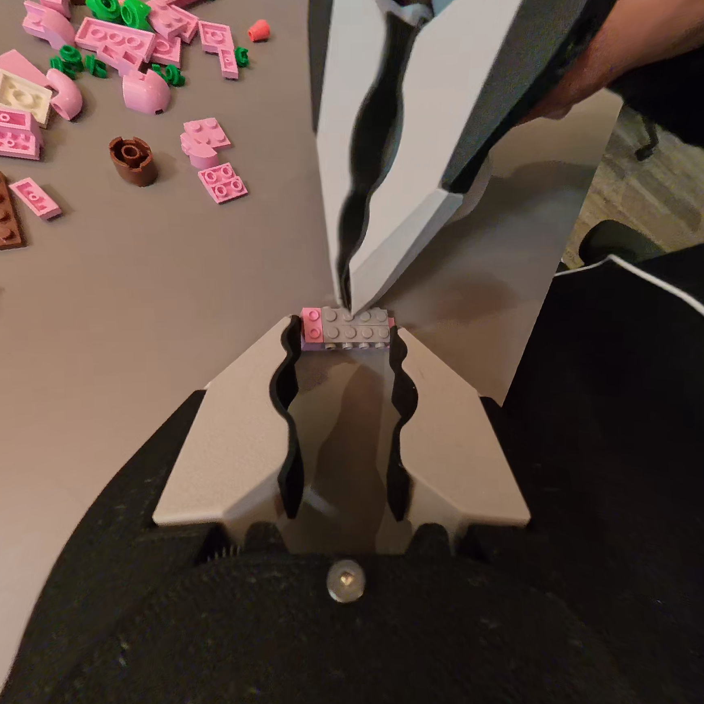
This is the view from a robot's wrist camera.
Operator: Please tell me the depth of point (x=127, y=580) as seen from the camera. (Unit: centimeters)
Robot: 5.3 centimeters
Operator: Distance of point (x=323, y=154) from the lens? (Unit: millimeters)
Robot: 122 millimeters
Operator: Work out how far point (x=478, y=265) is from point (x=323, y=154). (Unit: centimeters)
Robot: 11.8 centimeters
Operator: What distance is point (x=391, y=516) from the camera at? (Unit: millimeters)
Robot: 142 millimeters
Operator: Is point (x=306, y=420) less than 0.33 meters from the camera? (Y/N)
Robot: Y
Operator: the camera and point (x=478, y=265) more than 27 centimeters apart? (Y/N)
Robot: N
